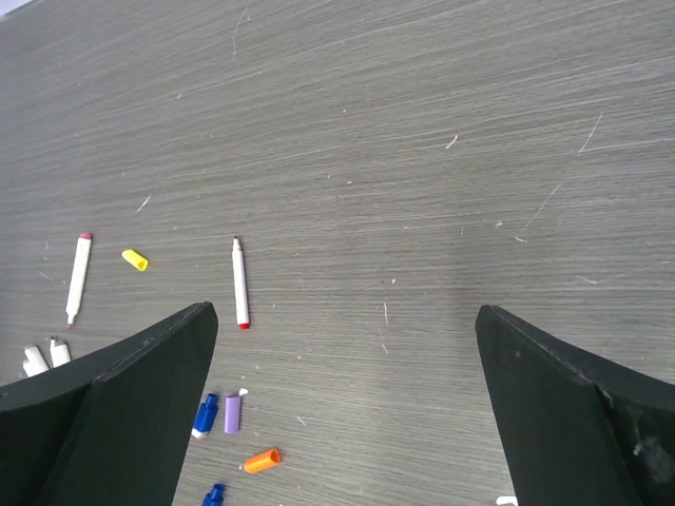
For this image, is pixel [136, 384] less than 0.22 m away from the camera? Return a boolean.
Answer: true
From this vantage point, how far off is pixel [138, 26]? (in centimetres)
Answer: about 55.5 cm
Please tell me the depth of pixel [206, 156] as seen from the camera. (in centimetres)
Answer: about 46.5 cm
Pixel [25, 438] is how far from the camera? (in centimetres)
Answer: about 6.5 cm
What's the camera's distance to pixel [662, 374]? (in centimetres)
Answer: about 25.2 cm
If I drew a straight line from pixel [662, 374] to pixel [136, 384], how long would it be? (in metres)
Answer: about 0.280 m
